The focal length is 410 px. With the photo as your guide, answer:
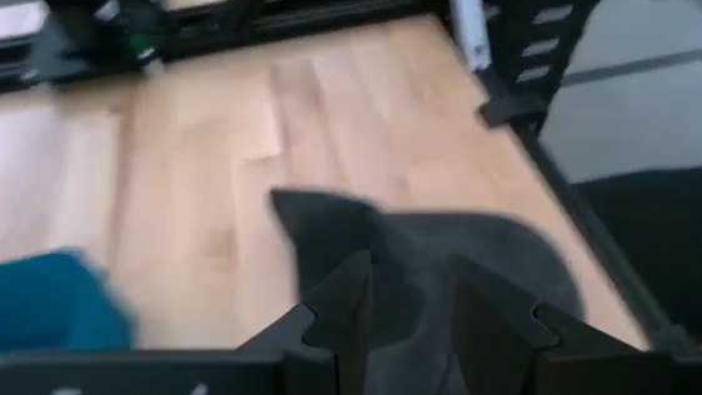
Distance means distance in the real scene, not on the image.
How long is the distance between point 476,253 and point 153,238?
0.240 m

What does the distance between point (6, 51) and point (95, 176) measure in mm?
228

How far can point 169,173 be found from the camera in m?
0.356

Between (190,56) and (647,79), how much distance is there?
1567 mm

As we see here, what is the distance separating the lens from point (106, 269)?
30.3 centimetres

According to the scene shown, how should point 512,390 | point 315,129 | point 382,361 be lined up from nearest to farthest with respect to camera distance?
point 512,390 → point 382,361 → point 315,129

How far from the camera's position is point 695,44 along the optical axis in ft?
4.841

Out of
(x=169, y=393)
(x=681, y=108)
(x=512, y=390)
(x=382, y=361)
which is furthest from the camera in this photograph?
(x=681, y=108)

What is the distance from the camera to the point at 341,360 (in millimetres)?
62

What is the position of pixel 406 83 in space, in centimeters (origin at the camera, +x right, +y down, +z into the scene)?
(5.7, -11.6, 40.9)

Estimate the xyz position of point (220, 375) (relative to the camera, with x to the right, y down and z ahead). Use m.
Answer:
(-0.011, 0.015, 0.034)

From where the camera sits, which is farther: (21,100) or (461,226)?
(21,100)

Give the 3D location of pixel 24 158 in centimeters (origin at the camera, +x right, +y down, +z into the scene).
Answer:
(-29.4, -3.5, 37.9)

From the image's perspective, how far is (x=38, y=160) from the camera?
0.376 metres

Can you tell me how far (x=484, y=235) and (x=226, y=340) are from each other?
0.182m

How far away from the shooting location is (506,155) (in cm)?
34.1

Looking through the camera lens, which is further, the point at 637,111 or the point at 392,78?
the point at 637,111

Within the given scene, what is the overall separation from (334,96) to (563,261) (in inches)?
10.22

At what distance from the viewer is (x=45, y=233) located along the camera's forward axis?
0.326 metres

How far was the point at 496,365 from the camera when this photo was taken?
0.237 ft

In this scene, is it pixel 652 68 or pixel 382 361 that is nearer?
pixel 382 361

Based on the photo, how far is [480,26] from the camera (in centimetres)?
42.0

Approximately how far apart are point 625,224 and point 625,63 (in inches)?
50.21
